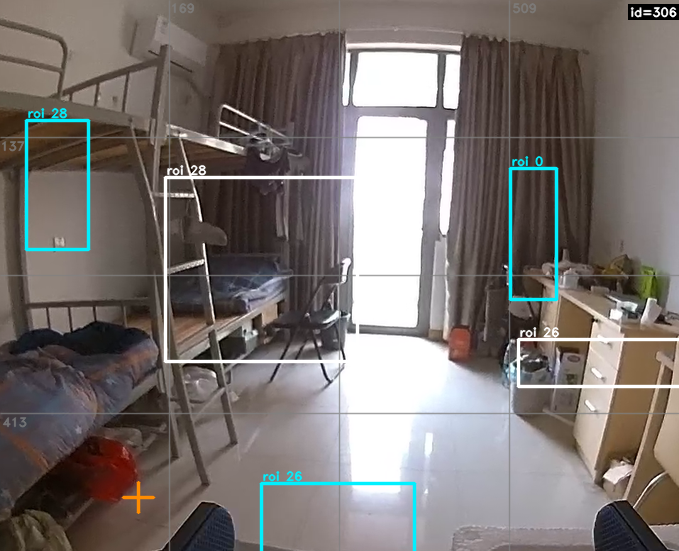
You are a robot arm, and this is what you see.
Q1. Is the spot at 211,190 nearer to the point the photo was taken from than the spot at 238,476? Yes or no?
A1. No.

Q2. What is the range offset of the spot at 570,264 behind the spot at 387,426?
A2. Relative to the camera, the spot at 570,264 is deeper than the spot at 387,426 by 0.53 m.

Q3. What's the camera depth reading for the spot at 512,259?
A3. As far as I can tell, the spot at 512,259 is 3.33 m from the camera.

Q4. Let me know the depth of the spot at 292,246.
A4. The estimated depth of the spot at 292,246 from the camera is 3.58 m.

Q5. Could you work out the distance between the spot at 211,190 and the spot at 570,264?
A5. The straight-line distance between the spot at 211,190 and the spot at 570,264 is 2.97 m.

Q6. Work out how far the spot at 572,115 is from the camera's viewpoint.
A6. The camera's distance to the spot at 572,115 comes out to 3.11 m.

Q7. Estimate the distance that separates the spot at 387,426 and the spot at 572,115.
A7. A string stretched from the spot at 387,426 to the spot at 572,115 would measure 2.90 m.

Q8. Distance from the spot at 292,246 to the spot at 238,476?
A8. The 3D distance between the spot at 238,476 and the spot at 292,246 comes to 2.18 m.

